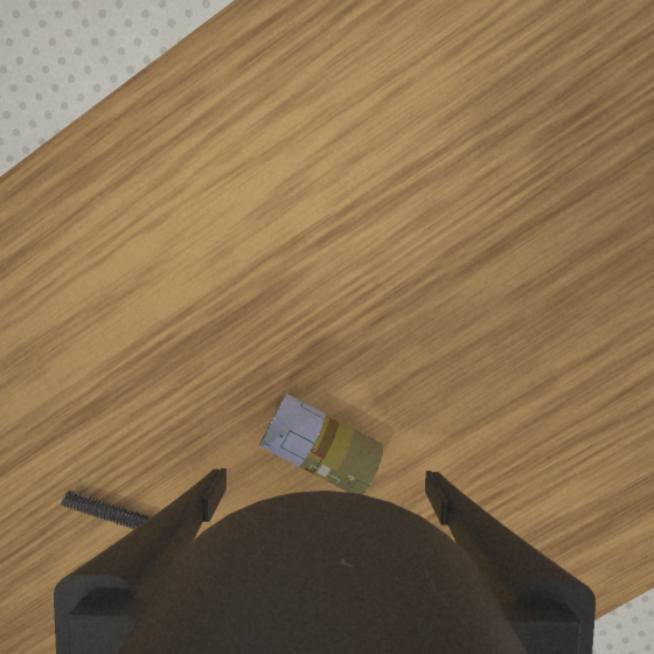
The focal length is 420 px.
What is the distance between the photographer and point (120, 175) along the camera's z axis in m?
0.192

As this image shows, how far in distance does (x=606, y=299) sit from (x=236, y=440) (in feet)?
0.611

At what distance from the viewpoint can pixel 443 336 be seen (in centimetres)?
19.7

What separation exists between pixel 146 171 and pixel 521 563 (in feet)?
0.661

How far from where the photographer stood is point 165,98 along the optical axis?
0.615 ft

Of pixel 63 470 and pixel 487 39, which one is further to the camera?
pixel 63 470

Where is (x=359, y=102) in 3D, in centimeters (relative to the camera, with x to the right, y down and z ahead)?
(1.4, -9.9, 18.6)

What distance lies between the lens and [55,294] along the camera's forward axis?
199 mm

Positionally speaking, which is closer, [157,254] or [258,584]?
[258,584]

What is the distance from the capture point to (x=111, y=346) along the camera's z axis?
0.201 m

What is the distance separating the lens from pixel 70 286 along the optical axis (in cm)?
19.8

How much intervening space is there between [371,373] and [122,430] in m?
0.125

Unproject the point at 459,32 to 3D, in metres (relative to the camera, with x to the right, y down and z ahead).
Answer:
(0.057, -0.127, 0.182)

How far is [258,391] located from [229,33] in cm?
16.1

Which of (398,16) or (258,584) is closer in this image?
(258,584)

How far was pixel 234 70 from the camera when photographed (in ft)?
0.609

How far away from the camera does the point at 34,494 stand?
0.693 ft
